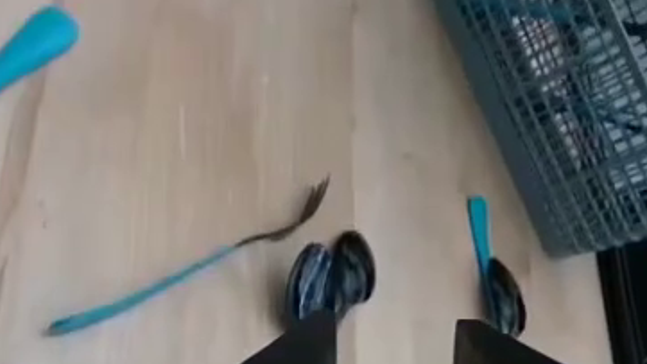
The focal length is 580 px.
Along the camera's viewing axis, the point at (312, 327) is 9.3 centimetres out.
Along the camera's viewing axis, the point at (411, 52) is 47.5 centimetres out.
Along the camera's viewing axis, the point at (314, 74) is 39.7 centimetres out.
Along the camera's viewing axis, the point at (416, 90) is 46.1 centimetres out.
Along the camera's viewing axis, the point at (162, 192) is 29.8 centimetres out.
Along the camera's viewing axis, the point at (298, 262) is 30.4 centimetres out.
